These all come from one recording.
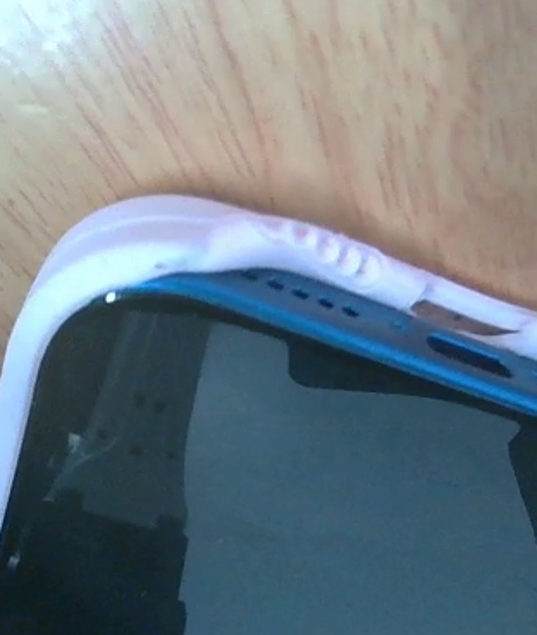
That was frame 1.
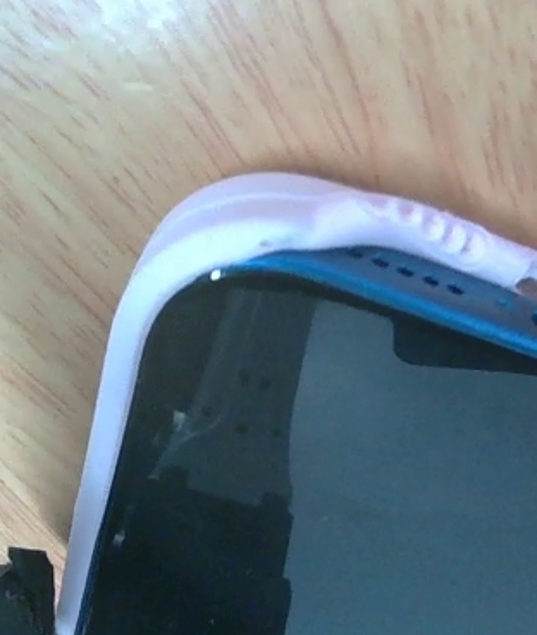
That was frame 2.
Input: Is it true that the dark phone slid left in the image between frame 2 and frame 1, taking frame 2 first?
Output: yes
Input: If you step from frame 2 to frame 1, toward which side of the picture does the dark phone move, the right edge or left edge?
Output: left edge
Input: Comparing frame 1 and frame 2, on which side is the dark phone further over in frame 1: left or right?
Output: left
